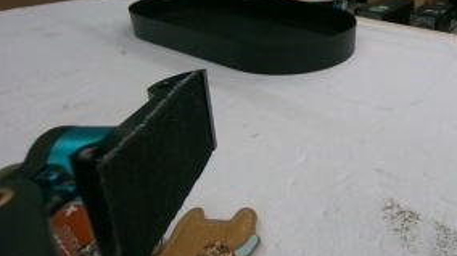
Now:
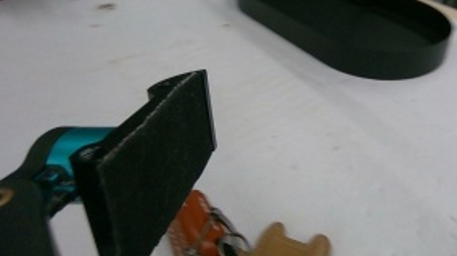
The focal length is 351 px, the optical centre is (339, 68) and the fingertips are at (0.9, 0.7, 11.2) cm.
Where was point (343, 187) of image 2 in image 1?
[266, 165]
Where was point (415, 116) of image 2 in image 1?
[333, 97]
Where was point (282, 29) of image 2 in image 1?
[187, 45]
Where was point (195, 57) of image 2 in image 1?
[87, 83]
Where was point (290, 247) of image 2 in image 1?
[211, 226]
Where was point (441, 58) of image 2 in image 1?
[352, 50]
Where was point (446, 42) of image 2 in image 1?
[354, 33]
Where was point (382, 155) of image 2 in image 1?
[303, 133]
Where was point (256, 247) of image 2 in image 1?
[171, 235]
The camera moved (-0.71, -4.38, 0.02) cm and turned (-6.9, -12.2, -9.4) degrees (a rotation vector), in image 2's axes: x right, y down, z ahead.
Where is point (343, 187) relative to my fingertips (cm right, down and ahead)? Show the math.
Match in image 1: (266, 165)
Lens distortion: small
Without the rotation = (266, 165) rotated by (6.9, 12.2, 9.4) degrees = (332, 112)
Disparity in y = 112 - 187 = -75 px
Pixels from centre = 112 - 68 = 44 px
Depth = (focal length * move down - pixels from centre * move ahead) / disparity = (351 * (-4.38) - 44 * 0.02) / (-75) = (-1537.38 - 0.88) / (-75) = -1538.26 / (-75) = 20.5 cm
Right of the camera = (x - centre x) * depth / focal length = (343 - 339) * 20.5 / 351 = 0.2 cm
Down from the camera = (y - centre y) * depth / focal length = (187 - 68) * 20.5 / 351 = 7.0 cm
From the fingertips = (right, down, depth) - fingertips = (0.2, 7.0, 20.5) - (0.9, 0.7, 11.2) = (-0.7, 6.3, 9.3) cm
Between the fingers? no
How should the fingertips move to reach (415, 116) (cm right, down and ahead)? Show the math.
Match in image 1: (333, 97)
Lens distortion: small
Without the rotation = (333, 97) rotated by (6.9, 12.2, 9.4) degrees = (407, 60)
Disparity in y = 60 - 116 = -56 px
Pixels from centre = 60 - 68 = -8 px
Depth = (focal length * move down - pixels from centre * move ahead) / disparity = (351 * (-4.38) - (-8) * 0.02) / (-56) = (-1537.38 - (-0.16)) / (-56) = -1537.22 / (-56) = 27.5 cm
Right of the camera = (x - centre x) * depth / focal length = (415 - 339) * 27.5 / 351 = 6.0 cm
Down from the camera = (y - centre y) * depth / focal length = (116 - 68) * 27.5 / 351 = 3.8 cm
From the fingertips = (right, down, depth) - fingertips = (6.0, 3.8, 27.5) - (0.9, 0.7, 11.2) = (5.1, 3.1, 16.3) cm
Between the fingers? no
